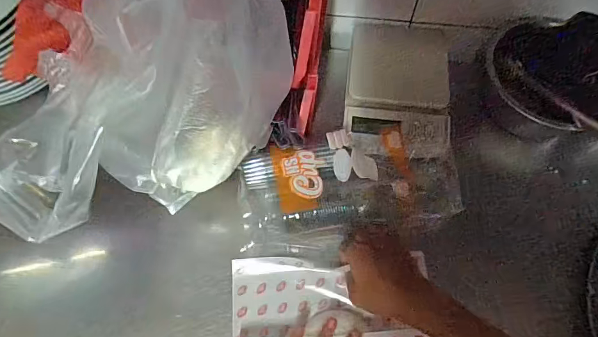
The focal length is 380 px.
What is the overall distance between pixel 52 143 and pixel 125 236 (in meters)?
0.954

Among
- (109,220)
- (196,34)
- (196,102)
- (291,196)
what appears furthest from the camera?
(109,220)

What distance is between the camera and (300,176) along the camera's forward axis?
48.4cm

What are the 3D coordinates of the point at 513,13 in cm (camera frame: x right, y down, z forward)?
(33.0, -23.8, 57.6)

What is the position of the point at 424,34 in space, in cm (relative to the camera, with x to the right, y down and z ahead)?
(20.5, -21.8, 61.2)

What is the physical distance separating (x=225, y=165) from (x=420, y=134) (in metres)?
0.285

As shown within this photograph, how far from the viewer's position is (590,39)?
55.1cm

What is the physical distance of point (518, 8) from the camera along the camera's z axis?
0.571 meters

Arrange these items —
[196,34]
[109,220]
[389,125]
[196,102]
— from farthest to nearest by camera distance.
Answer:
[109,220] > [389,125] > [196,102] > [196,34]

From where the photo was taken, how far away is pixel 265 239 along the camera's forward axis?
53.0 centimetres

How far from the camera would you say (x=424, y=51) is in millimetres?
611

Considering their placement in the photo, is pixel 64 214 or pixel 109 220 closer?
pixel 64 214

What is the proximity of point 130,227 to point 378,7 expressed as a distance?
3.273ft

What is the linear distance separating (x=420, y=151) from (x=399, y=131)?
4.1 centimetres

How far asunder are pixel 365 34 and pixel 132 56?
17.75 inches

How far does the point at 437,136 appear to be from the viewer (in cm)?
54.6

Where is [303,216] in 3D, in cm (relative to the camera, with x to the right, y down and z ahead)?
(0.5, 6.1, 48.2)

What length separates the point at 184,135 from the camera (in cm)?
38.9

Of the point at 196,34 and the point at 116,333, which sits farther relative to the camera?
the point at 116,333

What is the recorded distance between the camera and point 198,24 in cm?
27.4

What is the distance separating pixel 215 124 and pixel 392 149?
0.265m

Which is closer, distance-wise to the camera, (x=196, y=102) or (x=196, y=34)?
(x=196, y=34)

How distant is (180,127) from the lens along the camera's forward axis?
0.377m
